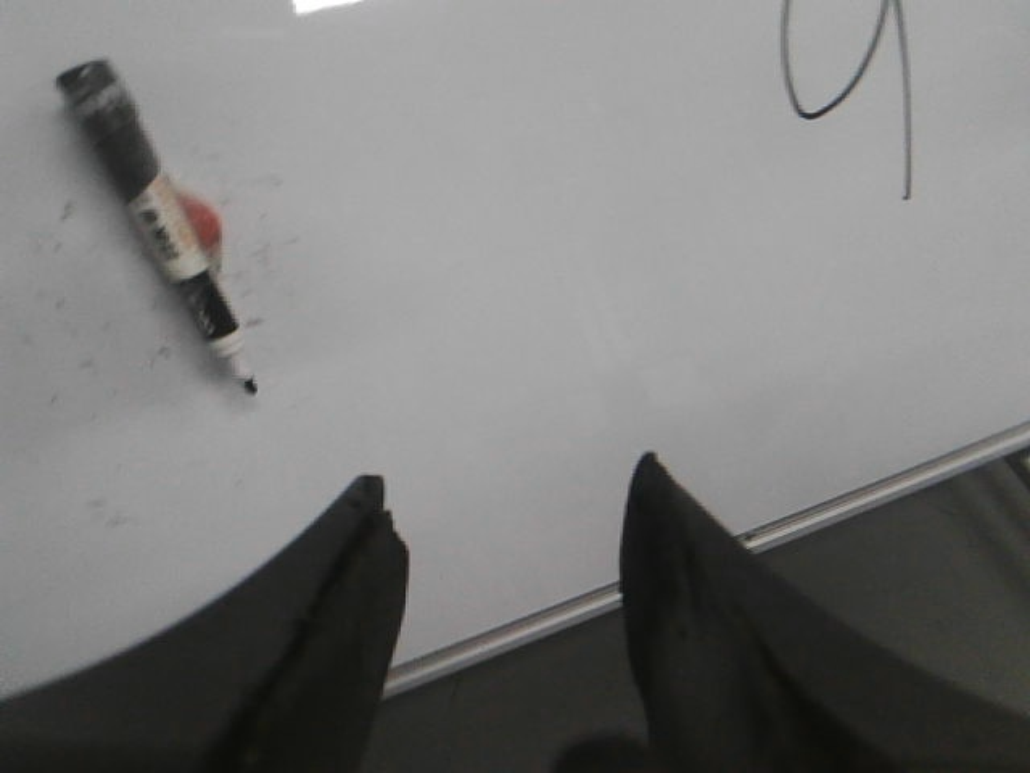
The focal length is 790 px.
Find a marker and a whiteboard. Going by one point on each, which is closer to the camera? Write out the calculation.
Marker: at (98, 100), depth ≈ 26.9 cm
Whiteboard: at (544, 240), depth ≈ 36.9 cm
Comparison: 26.9 < 36.9
Closer: marker
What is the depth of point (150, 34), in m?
0.290
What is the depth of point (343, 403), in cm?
36.6
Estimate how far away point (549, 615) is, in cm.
44.9
